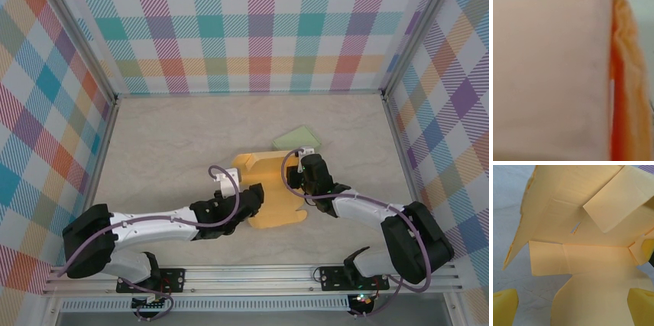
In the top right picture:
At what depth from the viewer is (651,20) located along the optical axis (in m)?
0.176

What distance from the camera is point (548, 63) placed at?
0.436 ft

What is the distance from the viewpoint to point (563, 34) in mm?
141

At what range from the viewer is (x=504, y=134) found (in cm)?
11.7

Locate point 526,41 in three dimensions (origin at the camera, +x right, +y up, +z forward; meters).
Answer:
(-0.020, 0.017, 0.146)

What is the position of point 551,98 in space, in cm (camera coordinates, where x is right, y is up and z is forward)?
(-0.8, -0.7, 12.1)

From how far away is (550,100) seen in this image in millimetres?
121

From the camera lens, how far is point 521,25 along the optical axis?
0.155m

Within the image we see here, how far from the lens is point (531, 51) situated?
5.56 inches

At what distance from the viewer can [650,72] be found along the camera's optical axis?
0.159m

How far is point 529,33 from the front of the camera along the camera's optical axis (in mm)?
149
